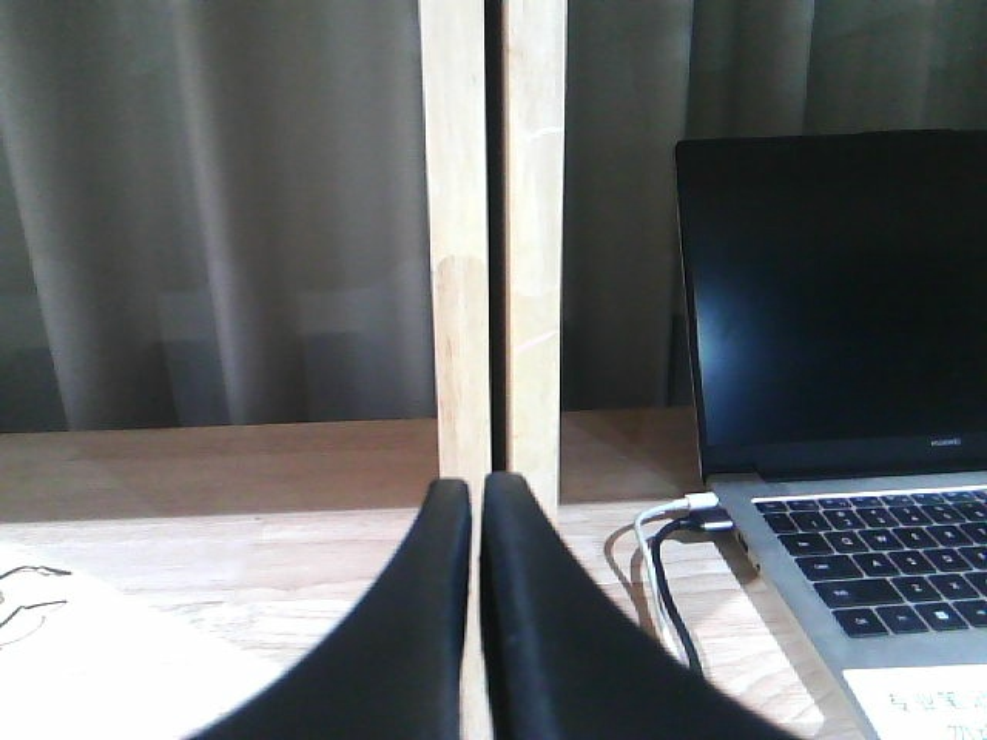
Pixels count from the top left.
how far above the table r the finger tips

187 mm

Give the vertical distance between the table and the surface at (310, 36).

282 mm

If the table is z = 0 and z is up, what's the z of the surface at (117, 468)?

0 mm

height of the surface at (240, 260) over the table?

117 mm

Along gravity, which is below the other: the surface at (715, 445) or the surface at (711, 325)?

the surface at (715, 445)

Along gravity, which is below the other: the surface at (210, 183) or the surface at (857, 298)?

the surface at (857, 298)

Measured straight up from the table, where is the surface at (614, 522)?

0 mm

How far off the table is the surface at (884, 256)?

134 mm

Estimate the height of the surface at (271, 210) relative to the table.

156 mm

